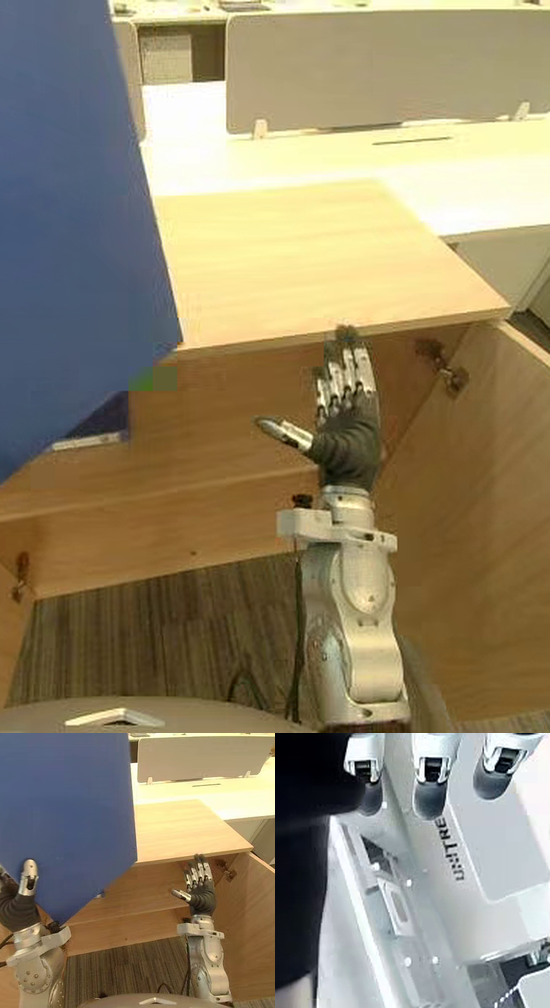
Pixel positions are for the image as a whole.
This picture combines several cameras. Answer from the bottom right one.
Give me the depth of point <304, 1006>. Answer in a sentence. The depth is 6.6 cm.
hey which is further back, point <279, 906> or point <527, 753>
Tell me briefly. point <527, 753>
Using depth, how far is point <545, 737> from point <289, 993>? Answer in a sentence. My estimate is 23.3 cm.
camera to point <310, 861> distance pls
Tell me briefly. Looks like 6.1 cm.
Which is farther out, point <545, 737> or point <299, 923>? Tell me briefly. Point <545, 737>, by depth.
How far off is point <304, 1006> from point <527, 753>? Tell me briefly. Close to 13.4 cm.
